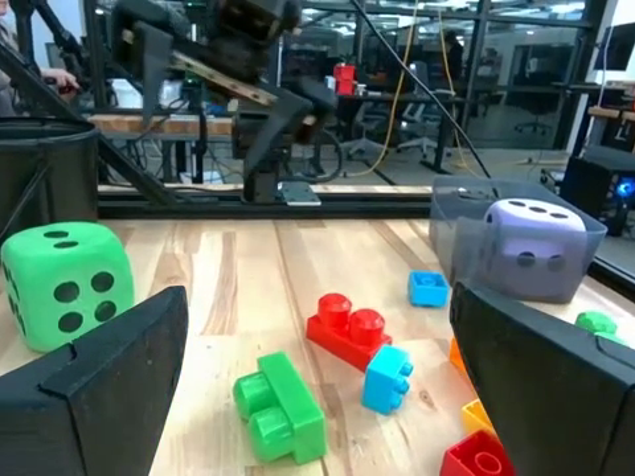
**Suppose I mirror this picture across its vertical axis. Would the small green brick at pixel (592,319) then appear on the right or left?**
Left

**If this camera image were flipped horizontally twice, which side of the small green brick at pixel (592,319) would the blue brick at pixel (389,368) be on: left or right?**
Left

